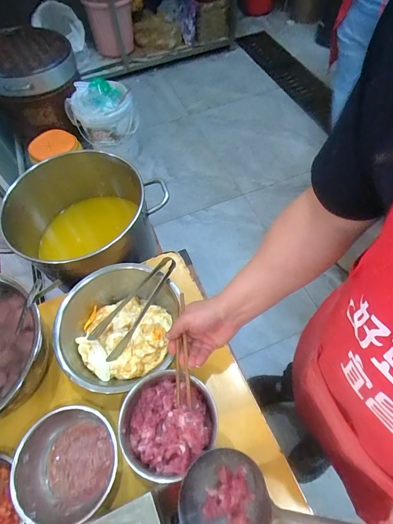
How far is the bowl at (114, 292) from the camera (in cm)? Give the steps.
Endpoints: (115, 264), (115, 394)
Physical size ≈ 26.7 cm
Size in the image = 394 − 264 = 130 px
Focal length ≈ 310 px
Distance from the camera = focal length × physical size ÷ size in the image = 310 × 26.7 ÷ 130 = 63.7 cm
